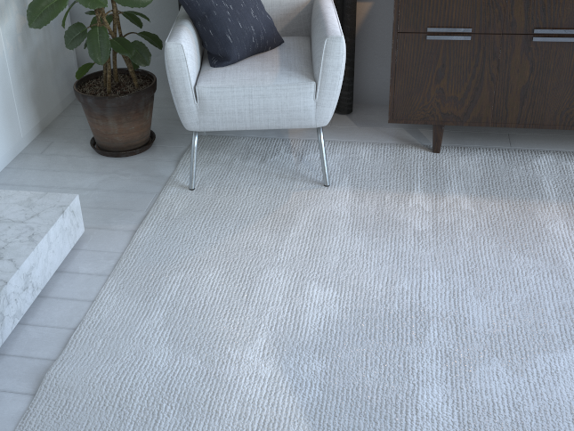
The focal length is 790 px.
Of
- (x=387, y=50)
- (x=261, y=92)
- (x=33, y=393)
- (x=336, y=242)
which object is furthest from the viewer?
(x=387, y=50)

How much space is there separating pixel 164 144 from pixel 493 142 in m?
1.26

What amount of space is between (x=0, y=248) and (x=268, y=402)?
89cm

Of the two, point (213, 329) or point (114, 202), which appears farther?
point (114, 202)

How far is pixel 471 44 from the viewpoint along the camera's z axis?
107 inches

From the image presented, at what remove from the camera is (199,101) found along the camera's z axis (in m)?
2.59

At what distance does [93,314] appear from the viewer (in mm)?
2128

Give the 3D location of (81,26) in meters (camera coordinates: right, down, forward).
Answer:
(-0.74, -0.68, 2.80)

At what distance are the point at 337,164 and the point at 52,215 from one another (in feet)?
3.52

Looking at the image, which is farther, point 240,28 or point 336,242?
point 240,28

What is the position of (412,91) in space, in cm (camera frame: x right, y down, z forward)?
(44, -44, 282)

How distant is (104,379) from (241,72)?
1.18m

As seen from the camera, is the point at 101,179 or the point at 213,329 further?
the point at 101,179

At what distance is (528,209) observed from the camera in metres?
2.59

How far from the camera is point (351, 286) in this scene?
2.22 metres

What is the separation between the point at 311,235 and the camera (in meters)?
2.46

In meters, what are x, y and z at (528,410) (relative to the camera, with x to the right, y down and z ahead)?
(0.54, 0.43, 1.80)

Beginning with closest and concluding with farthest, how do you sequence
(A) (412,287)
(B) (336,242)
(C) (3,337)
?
(C) (3,337)
(A) (412,287)
(B) (336,242)

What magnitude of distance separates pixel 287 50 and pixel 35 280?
48.2 inches

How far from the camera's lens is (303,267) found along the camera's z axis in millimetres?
2311

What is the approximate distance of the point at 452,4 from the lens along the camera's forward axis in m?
2.64

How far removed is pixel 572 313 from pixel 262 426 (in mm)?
891

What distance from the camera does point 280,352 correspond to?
1.98 meters
